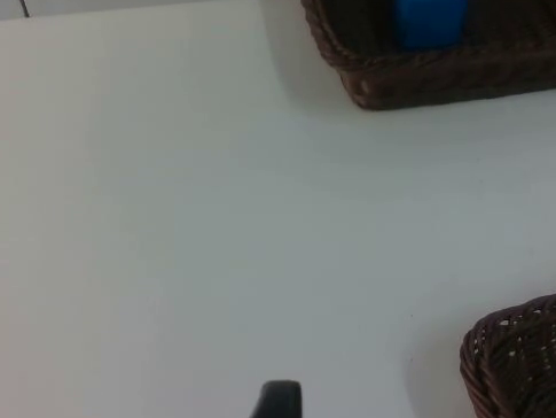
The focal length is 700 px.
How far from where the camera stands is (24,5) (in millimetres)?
652

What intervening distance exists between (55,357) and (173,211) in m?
0.135

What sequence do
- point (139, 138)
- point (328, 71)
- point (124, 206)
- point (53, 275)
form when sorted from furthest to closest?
point (328, 71) > point (139, 138) > point (124, 206) > point (53, 275)

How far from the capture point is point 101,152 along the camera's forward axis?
564 mm

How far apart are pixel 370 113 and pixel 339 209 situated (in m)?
0.106

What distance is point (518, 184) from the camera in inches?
21.46

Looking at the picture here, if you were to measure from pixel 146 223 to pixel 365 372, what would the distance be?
19.4 cm

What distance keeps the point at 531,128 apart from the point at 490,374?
0.273 meters

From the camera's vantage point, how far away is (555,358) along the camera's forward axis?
428 mm

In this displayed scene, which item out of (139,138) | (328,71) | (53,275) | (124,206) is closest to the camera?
(53,275)

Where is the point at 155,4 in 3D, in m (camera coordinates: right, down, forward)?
(-0.115, -0.192, 0.675)

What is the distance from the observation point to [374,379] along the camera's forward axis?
446 millimetres

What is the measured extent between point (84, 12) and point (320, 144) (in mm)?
268

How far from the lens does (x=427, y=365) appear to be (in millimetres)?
452

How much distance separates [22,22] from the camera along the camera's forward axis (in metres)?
0.660

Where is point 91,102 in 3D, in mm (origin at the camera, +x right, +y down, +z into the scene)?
(-156, -89, 598)

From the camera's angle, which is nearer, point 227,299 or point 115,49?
point 227,299

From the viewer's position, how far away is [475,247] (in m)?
0.509

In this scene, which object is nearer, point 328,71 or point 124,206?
point 124,206

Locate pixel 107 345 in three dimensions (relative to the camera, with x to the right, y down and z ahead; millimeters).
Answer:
(-112, 89, 461)

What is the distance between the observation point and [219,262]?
19.71 inches

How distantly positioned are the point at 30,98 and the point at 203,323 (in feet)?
0.869
